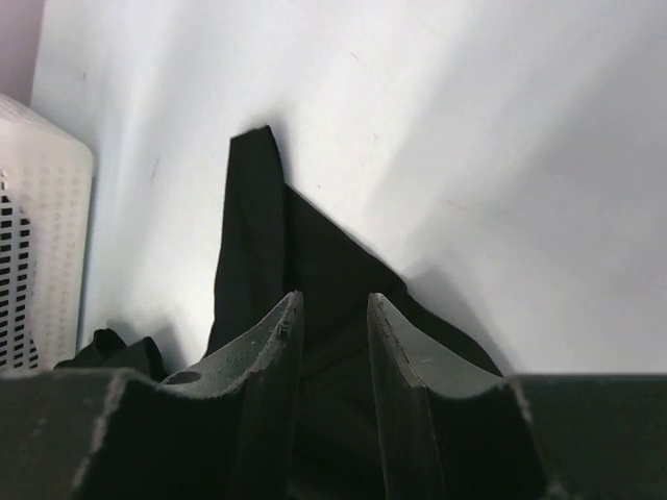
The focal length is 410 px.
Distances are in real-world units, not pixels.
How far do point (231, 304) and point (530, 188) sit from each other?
194 millimetres

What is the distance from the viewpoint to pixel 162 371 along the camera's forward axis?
319 millimetres

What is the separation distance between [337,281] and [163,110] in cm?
20.2

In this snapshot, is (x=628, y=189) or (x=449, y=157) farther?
(x=449, y=157)

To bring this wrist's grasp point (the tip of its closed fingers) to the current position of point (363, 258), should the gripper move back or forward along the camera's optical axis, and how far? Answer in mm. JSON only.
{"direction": "forward", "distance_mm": 70}

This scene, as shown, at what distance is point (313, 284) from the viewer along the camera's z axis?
0.780 feet

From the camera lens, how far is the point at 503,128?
0.572 ft

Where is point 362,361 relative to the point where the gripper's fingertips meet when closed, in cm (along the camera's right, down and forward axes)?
(1.4, 4.2, 7.1)

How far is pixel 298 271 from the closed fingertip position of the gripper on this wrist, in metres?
0.095

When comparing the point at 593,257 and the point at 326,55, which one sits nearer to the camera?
the point at 593,257

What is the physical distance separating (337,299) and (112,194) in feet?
0.853

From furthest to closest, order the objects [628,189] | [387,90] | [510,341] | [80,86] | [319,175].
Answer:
1. [80,86]
2. [319,175]
3. [387,90]
4. [510,341]
5. [628,189]

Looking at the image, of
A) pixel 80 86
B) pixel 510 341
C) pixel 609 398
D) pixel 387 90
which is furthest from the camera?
pixel 80 86

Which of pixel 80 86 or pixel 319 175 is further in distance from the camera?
pixel 80 86

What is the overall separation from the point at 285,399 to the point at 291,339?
0.016m

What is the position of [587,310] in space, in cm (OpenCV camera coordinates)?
(10.0, 2.3, 16.3)

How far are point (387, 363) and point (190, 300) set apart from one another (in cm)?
25.7

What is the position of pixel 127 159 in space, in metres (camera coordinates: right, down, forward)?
(-0.181, -0.080, 0.348)

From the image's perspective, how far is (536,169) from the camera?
169mm

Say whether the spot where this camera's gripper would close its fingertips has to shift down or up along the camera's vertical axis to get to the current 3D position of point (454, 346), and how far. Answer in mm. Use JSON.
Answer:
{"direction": "down", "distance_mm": 27}

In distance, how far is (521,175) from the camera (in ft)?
0.565

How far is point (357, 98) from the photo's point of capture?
214 millimetres

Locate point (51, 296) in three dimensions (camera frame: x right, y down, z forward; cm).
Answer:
(-27.3, 4.1, 38.4)

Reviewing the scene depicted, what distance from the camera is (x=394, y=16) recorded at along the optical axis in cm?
19.8

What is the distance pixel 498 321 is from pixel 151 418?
0.561 ft

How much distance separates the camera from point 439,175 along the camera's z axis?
19.3 cm

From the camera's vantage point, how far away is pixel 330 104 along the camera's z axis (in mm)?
224
